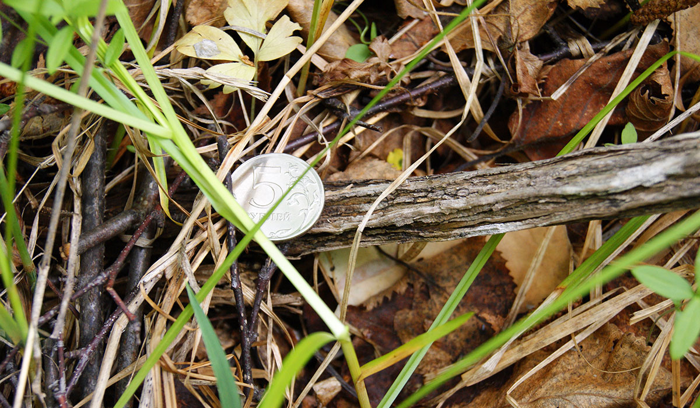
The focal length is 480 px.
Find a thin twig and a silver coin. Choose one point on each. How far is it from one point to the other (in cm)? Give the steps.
Thin twig: pixel (237, 282), depth ≈ 12.6 cm
Silver coin: pixel (272, 187), depth ≈ 13.5 cm
Gap across the image ≈ 2.6 cm
Depth gap = 13.5 - 12.6 = 0.9 cm
Total distance = √(gap across the image² + depth gap²) = √(2.6² + 0.9²) = 2.8 cm
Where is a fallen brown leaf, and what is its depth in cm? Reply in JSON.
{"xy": [574, 101], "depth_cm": 15.7}
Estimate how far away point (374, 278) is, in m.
0.162
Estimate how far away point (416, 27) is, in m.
0.164
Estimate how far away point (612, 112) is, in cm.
15.4
